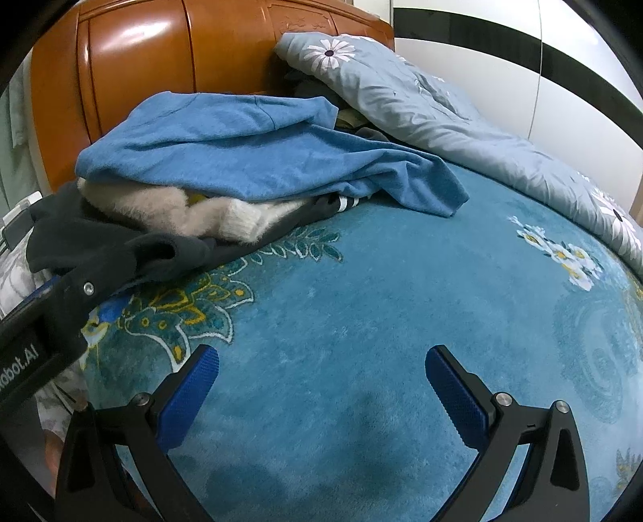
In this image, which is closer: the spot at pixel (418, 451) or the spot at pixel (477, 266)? the spot at pixel (418, 451)
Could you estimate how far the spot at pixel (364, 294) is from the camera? 19.7 cm
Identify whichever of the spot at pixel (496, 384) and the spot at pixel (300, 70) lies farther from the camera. the spot at pixel (300, 70)
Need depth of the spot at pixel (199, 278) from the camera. 20.7 cm
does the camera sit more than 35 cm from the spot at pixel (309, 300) no
